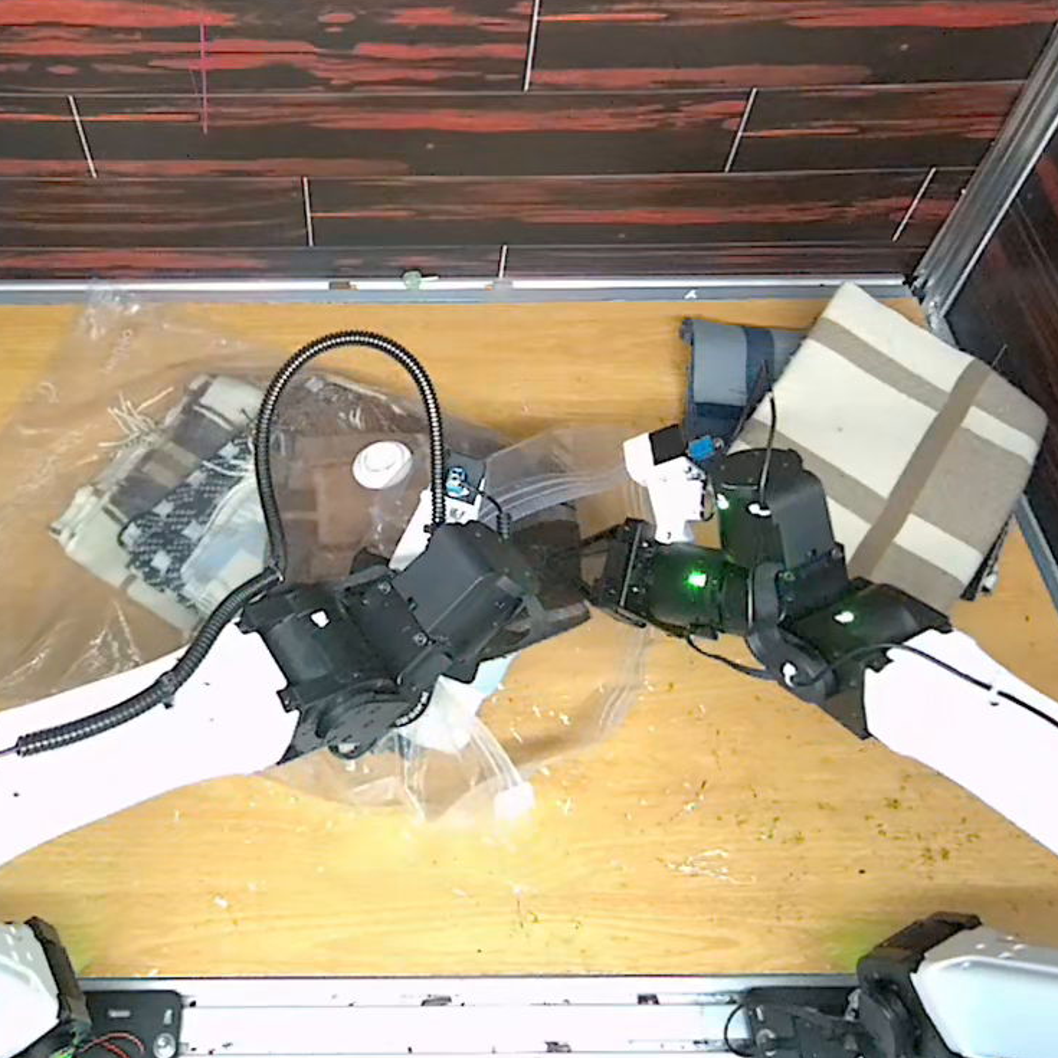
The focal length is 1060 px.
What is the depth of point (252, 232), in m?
1.210
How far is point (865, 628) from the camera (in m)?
0.607
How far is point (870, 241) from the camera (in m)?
1.214
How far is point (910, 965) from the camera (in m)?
0.653
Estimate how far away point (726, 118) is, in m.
1.071
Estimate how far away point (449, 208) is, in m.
1.174
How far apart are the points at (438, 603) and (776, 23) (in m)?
0.698
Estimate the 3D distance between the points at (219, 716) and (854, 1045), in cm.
56.1
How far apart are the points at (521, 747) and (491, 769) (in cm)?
14.4
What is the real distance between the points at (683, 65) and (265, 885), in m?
0.824
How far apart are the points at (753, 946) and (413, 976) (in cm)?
26.1
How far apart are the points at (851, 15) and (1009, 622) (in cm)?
57.7
